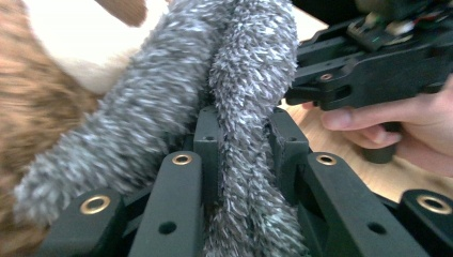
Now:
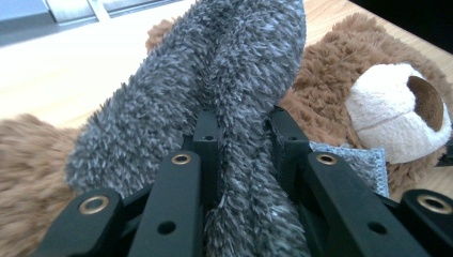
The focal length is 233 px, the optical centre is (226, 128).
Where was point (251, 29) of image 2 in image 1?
moved
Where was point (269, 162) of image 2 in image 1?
moved
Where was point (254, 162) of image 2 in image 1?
moved
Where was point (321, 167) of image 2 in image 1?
on the gripper
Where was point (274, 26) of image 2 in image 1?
moved
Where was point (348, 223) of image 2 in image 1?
on the gripper
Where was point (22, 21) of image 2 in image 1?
out of view
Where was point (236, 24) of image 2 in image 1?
moved
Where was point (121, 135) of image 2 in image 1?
moved
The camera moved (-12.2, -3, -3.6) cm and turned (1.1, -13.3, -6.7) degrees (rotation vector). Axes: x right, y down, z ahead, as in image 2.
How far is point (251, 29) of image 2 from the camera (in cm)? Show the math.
Same point in image 1: it moved, so can't triangulate
Estimated depth ≈ 9.9 cm
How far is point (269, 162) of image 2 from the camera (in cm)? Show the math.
Same point in image 1: it moved, so can't triangulate
Estimated depth ≈ 9.0 cm
